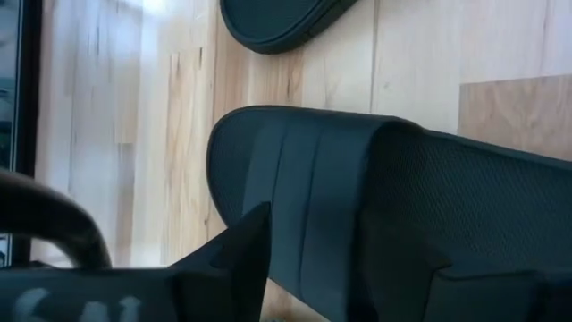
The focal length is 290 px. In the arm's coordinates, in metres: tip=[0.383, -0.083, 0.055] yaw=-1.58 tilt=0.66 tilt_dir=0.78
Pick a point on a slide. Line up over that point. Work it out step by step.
Slide: pixel (312, 170)
Going straight down, the gripper lands at: (319, 213)
Error right in the image ~ -0.003 m
Error up in the image ~ 0.017 m
Image right, in the arm's axes = (cos(yaw), sin(yaw)) = (cos(-1.58), sin(-1.58)) = (-0.009, -1.000)
Image up, in the arm's axes = (-sin(yaw), cos(yaw)) = (1.000, -0.009)
Move = error right * image right + error up * image up = -0.003 * (-0.009, -1.000) + 0.017 * (1.000, -0.009) = (0.017, 0.003) m
New position = tip + move = (0.383, -0.083) + (0.017, 0.003) = (0.400, -0.080) m
Length of the move = sqrt(0.017**2 + 0.003**2) = 0.017 m
Lined up before the move (within 0.02 m)? 0.017 < 0.02, so yes
